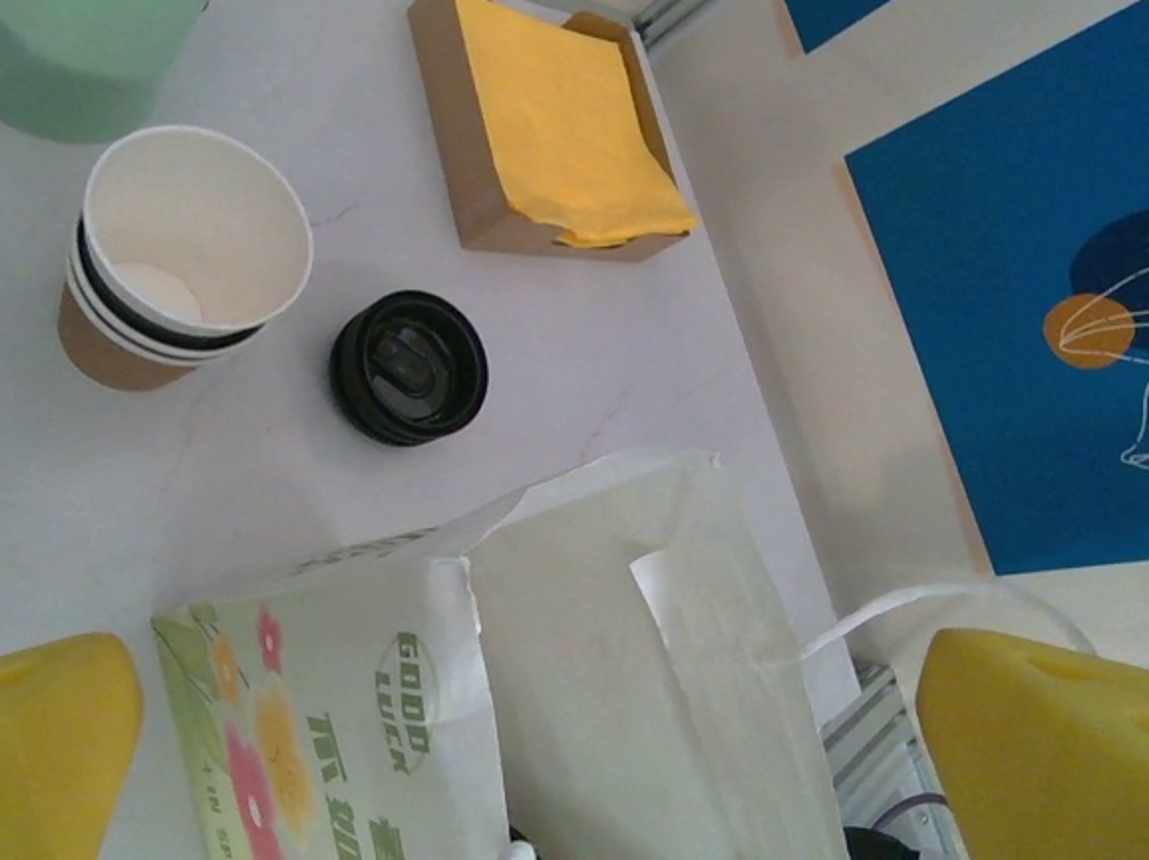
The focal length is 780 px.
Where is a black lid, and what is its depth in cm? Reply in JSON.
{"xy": [408, 358], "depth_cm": 47.3}
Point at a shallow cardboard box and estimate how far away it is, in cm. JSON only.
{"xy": [488, 225], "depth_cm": 55.2}
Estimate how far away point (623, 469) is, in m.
0.24
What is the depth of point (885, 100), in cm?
72.6
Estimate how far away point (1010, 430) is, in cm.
68.1
